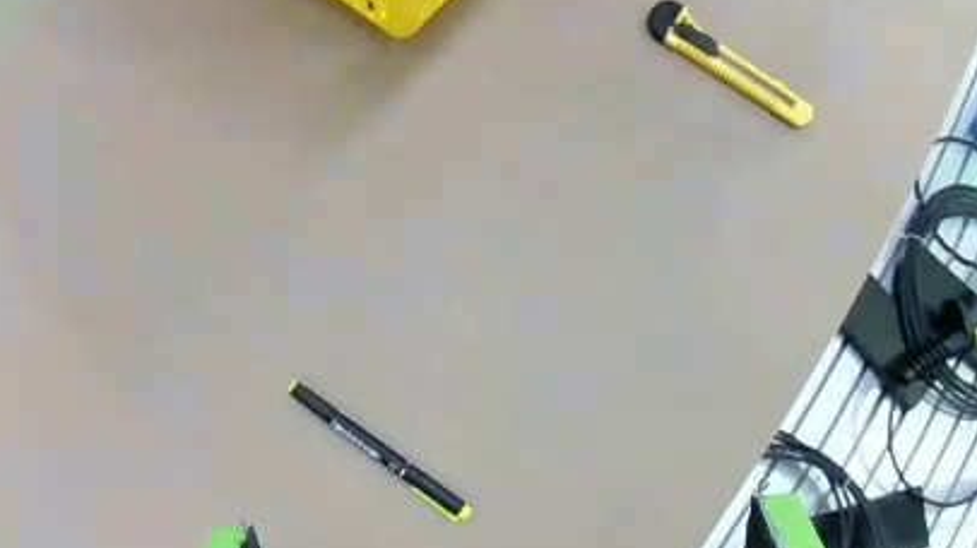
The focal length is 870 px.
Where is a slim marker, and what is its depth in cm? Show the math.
Location: (381, 453)
Opposite edges: (290, 385), (467, 518)
Span in pixels = √((467 - 290)² + (518 - 385)²) = 221 px
Actual span ≈ 13.5 cm
Distance from the camera = focal length · actual span / span in pixels = 870 · 13.5 / 221 = 53.1 cm
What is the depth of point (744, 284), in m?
0.580
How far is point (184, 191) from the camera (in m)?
0.555
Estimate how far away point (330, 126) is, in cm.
57.7
